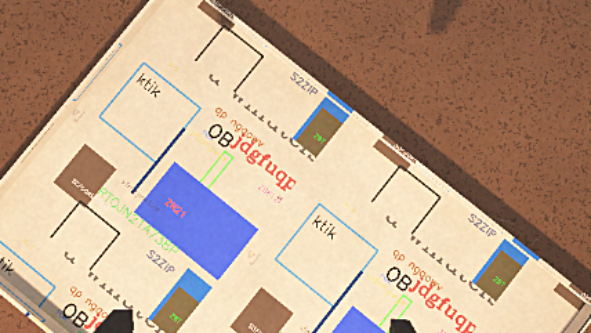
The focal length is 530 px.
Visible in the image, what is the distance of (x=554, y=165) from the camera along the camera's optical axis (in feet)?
0.906

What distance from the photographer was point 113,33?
0.925ft

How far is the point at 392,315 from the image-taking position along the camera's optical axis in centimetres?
27.5

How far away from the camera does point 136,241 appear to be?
27.8 centimetres

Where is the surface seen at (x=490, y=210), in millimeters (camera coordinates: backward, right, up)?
(-277, 103, -23)

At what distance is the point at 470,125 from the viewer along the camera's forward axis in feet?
0.909

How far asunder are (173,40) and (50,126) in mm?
76

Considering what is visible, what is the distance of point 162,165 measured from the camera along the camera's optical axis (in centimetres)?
27.8

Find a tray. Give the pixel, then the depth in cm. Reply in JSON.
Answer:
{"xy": [254, 228], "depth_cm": 27.7}

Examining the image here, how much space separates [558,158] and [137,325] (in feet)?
0.774

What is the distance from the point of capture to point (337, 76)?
0.279m

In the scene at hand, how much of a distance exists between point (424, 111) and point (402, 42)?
0.039 metres

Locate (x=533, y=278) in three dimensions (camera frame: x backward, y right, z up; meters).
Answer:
(-0.273, 0.123, -0.057)

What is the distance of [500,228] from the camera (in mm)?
264
